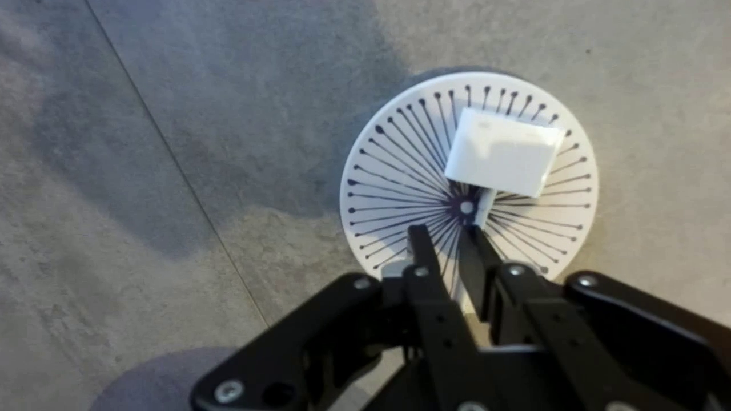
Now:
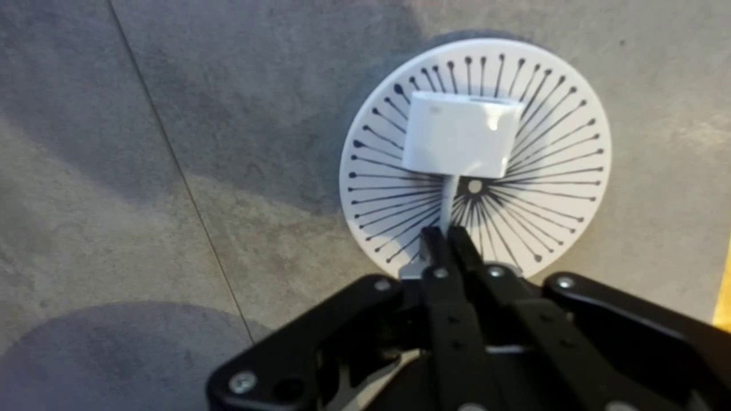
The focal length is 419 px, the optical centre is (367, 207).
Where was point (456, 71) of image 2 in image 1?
[428, 106]
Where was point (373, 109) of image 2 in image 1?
[360, 150]
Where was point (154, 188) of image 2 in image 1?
[194, 246]
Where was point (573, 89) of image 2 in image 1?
[542, 106]
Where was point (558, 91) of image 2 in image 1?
[527, 110]
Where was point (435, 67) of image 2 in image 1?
[409, 106]
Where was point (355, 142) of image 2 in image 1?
[349, 181]
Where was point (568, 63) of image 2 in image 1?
[532, 83]
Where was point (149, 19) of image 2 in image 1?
[173, 108]
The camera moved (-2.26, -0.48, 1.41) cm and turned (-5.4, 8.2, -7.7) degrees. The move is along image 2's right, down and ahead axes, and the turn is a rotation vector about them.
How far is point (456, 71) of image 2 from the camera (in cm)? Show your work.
Match in image 1: (428, 106)
Lens distortion: small
With the camera's turn undone = (428, 106) rotated by (5.4, -8.2, 7.7) degrees = (384, 70)
Disparity in x = 384 - 456 = -72 px
Pixels from centre = 384 - 367 = 17 px
Depth = (focal length * move right - pixels from centre * move ahead) / disparity = (419 * (-2.26) - 17 * 1.41) / (-72) = (-946.94 - 23.97) / (-72) = -970.91 / (-72) = 13.5 cm
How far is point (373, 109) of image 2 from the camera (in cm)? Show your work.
Match in image 1: (360, 150)
Lens distortion: small
With the camera's turn undone = (360, 150) rotated by (5.4, -8.2, 7.7) degrees = (310, 104)
Disparity in x = 310 - 373 = -63 px
Pixels from centre = 310 - 367 = -57 px
Depth = (focal length * move right - pixels from centre * move ahead) / disparity = (419 * (-2.26) - (-57) * 1.41) / (-63) = (-946.94 - (-80.37)) / (-63) = -866.57 / (-63) = 13.8 cm
